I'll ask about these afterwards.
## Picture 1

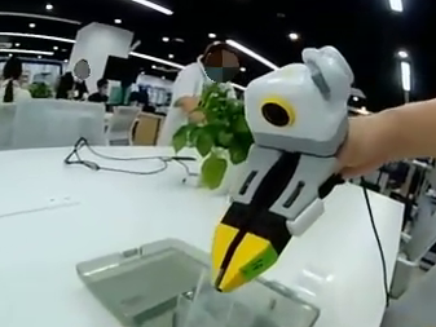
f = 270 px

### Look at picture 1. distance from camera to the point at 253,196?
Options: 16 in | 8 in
8 in

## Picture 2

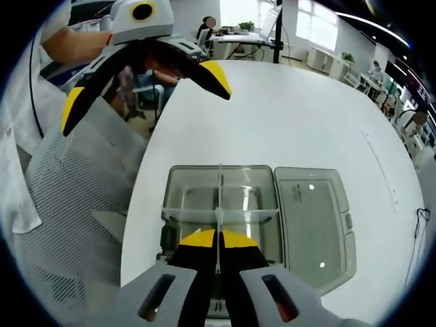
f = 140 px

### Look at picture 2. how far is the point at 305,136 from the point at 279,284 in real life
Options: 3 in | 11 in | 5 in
11 in

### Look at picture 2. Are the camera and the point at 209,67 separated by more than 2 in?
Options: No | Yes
Yes

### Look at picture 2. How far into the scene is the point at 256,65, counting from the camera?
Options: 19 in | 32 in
19 in

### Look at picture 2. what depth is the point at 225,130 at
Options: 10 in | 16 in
10 in

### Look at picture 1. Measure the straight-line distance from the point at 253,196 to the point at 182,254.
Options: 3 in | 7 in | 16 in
7 in

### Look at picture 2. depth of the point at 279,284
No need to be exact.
2 in

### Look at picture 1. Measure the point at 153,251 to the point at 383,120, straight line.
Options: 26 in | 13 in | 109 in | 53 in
13 in

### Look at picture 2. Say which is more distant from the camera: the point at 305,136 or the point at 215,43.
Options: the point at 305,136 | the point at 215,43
the point at 215,43

